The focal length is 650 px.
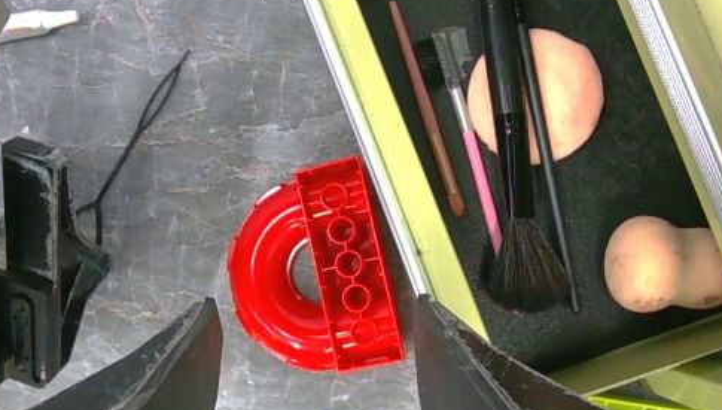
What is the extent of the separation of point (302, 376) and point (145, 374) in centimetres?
22.6

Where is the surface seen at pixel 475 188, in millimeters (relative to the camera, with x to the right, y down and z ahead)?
(51, -7, 297)

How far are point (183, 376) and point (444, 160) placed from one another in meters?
0.21

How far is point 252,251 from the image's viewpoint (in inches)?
12.24

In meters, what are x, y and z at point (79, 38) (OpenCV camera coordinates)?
(-0.151, -0.089, 0.341)

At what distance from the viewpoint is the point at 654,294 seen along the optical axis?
9.97 inches

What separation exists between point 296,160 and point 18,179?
0.460ft

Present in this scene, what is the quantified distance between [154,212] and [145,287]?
0.04 metres

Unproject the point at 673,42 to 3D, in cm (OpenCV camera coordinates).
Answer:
(8.4, -4.4, 18.1)

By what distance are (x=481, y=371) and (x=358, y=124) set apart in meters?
0.17

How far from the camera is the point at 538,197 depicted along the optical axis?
11.36 inches

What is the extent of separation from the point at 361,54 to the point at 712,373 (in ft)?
0.57

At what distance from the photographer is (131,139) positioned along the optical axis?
1.080ft

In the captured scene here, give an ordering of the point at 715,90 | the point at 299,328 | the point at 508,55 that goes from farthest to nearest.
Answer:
the point at 299,328, the point at 508,55, the point at 715,90

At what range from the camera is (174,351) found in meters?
0.10

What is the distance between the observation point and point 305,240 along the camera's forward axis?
0.32m

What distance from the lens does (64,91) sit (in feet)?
1.11

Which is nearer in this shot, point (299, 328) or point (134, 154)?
point (299, 328)

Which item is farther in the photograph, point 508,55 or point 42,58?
point 42,58

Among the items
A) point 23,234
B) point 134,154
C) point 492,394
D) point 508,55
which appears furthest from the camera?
point 134,154

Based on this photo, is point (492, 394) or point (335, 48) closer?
point (492, 394)

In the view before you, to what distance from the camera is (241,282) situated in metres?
0.31

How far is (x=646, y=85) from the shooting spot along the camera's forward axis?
0.982 feet
